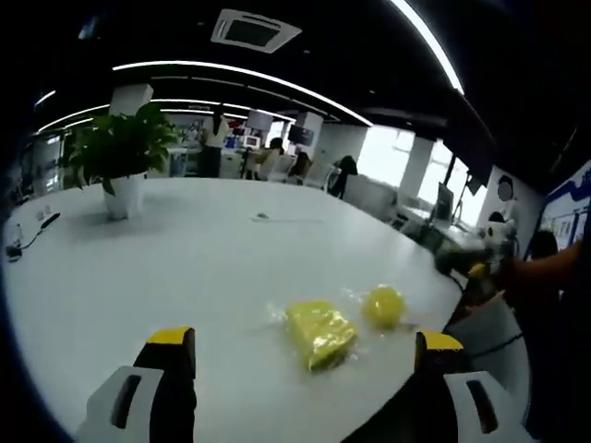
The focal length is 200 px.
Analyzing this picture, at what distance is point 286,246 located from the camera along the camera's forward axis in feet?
1.621

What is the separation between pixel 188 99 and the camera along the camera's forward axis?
390.7 cm

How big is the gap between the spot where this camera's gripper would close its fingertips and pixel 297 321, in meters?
0.126

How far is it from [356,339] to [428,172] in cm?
477.8

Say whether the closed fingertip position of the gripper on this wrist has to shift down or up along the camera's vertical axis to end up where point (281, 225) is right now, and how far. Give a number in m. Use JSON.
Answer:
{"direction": "up", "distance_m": 0.093}

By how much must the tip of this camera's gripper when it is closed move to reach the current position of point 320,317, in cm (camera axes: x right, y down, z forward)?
(2.4, 5.7, 13.0)

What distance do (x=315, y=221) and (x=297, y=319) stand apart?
516mm

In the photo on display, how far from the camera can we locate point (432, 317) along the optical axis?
359 mm

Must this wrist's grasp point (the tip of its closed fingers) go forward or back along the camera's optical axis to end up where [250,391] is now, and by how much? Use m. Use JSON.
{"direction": "forward", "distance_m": 0.039}

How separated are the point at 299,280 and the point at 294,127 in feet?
11.485

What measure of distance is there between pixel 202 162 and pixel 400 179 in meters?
4.299

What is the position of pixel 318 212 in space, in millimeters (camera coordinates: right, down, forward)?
(56, -114, 839)

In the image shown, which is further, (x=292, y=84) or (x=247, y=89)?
(x=247, y=89)

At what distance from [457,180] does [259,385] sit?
460.5 cm

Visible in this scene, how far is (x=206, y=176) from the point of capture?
237.8 cm

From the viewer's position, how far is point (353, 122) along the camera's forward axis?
503.3cm

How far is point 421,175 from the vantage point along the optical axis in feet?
12.715

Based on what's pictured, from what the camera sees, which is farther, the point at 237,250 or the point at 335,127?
the point at 335,127

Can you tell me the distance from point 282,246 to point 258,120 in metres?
3.108

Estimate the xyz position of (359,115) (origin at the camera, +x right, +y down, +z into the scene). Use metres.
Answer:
(1.399, -3.175, 4.162)

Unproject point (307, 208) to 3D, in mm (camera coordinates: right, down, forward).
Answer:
(8, -138, 864)

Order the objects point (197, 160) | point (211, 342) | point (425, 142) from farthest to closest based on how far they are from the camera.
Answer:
point (425, 142) > point (197, 160) > point (211, 342)

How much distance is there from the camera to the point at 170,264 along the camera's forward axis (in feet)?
0.998

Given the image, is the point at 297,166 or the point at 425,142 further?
the point at 425,142

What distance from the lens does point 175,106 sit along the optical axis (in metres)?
3.956

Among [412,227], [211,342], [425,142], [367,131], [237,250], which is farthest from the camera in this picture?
[367,131]

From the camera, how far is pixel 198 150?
247.2 cm
